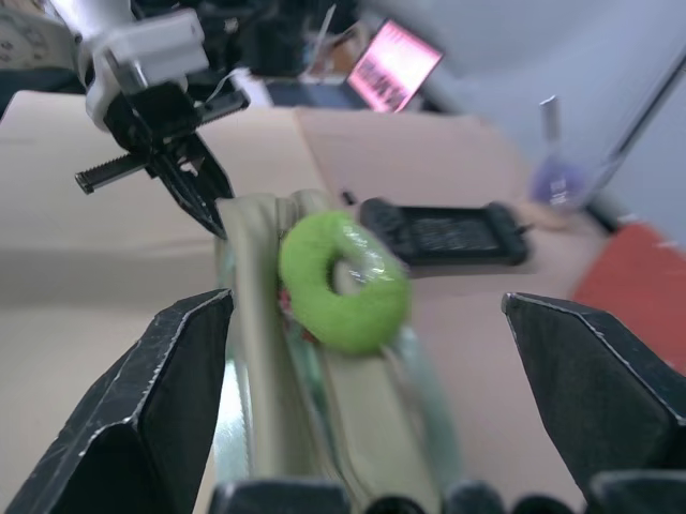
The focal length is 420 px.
Please report the distance between the lens and pixel (376, 357). A rough figure will do. Answer in a sentence.
It's 18cm away.
Estimate the camera's range to pixel (233, 250). A rough figure will do. Tell me briefly.
Roughly 21cm.
pixel (105, 40) vs pixel (185, 209), which is further away
Answer in a sentence.
Pixel (185, 209) sits farther back.
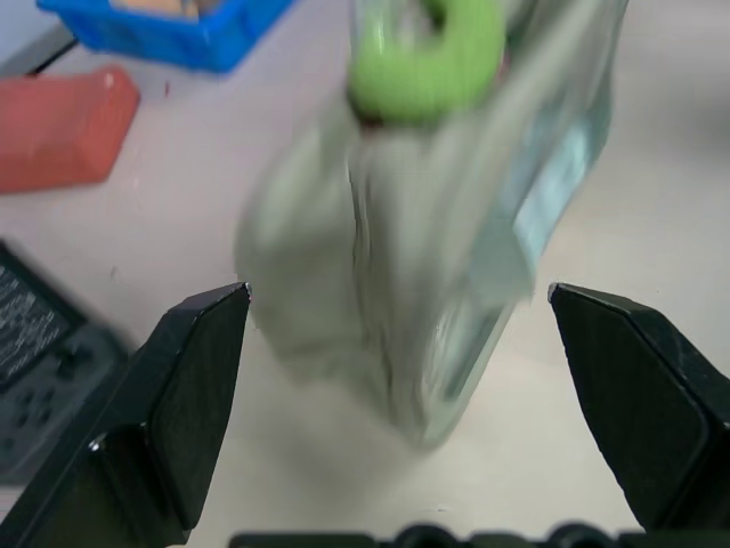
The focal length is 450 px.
Please report the distance between the lens and pixel (673, 348). A rough figure will do. Answer in a sentence.
It's 7cm away.
Estimate the camera's range to pixel (232, 307). A rough figure will do. Tell me briefly.
Roughly 9cm.
pixel (456, 26) vs pixel (122, 64), which is further away
Answer in a sentence.
Pixel (122, 64) sits farther back.
